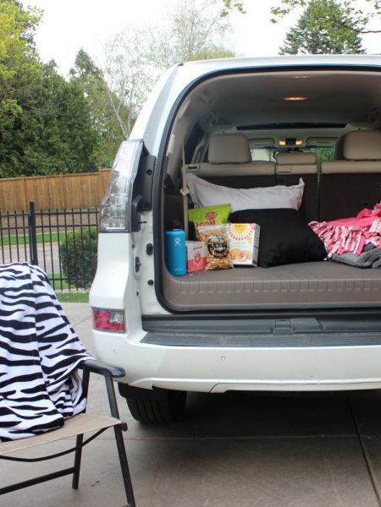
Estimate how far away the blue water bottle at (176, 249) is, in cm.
304.7
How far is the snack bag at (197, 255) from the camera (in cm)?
327.6
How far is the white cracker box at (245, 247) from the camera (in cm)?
350.4
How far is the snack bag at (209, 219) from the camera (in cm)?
386.9
